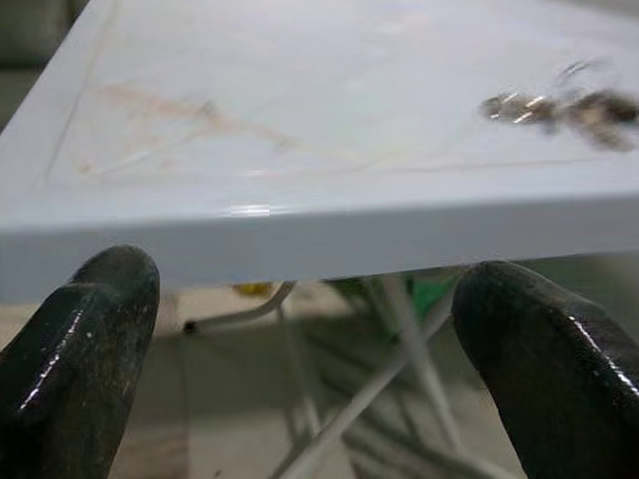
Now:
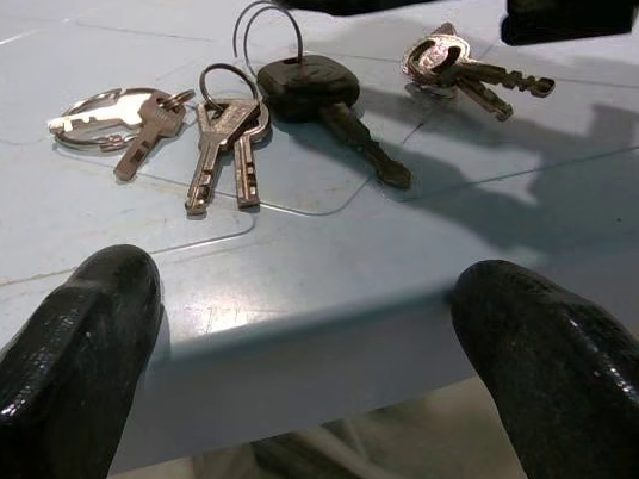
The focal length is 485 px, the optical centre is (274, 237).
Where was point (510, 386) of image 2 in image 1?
on the gripper
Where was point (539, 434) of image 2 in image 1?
on the gripper
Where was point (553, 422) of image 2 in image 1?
on the gripper
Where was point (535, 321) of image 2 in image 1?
on the gripper
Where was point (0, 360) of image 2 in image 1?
on the gripper
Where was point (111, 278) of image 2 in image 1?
on the gripper
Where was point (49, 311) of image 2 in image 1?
on the gripper
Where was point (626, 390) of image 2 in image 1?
on the gripper
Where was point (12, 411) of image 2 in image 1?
on the gripper
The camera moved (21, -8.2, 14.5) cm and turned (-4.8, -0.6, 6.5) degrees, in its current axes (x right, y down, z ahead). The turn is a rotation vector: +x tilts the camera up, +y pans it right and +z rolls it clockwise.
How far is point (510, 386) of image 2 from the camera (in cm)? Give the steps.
In image 1: it moves with the camera, so can't triangulate
Depth ~ 8.1 cm
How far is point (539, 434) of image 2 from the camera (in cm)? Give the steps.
In image 1: it moves with the camera, so can't triangulate
Depth ~ 7.3 cm
